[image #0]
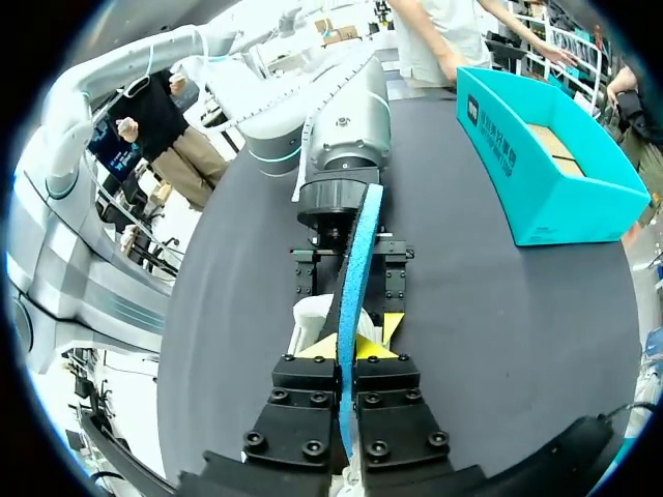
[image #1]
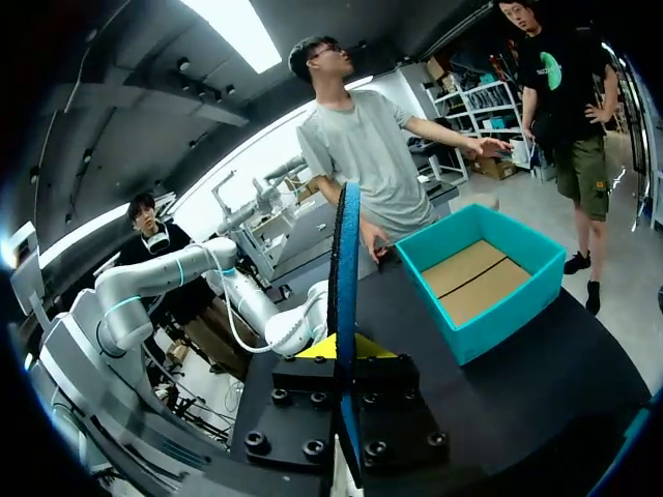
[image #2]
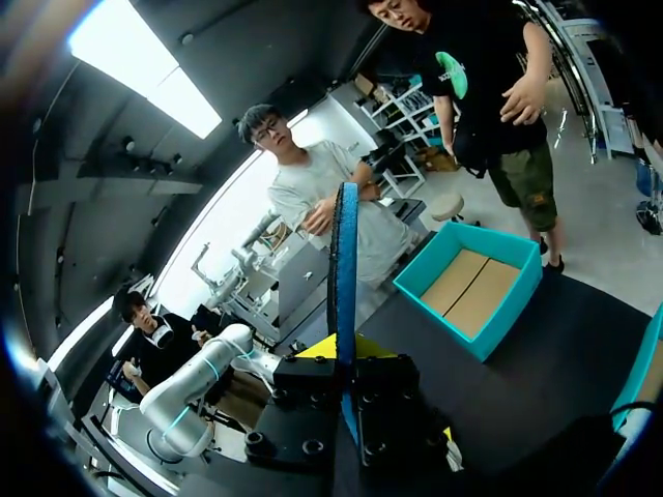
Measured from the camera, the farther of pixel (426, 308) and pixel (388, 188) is pixel (388, 188).
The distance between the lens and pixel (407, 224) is 1.308 metres.
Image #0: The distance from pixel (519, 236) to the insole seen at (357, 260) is 0.266 metres.
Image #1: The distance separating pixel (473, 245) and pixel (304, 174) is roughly 4.207 metres.
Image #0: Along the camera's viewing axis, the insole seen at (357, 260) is 0.088 metres out.
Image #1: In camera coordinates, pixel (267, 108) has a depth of 3.638 metres.
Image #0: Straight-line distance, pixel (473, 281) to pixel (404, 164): 0.237 metres.
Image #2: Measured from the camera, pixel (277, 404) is 0.064 metres away.
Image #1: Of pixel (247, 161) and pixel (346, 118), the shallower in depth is pixel (346, 118).
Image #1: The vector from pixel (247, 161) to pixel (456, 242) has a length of 4.739 metres.
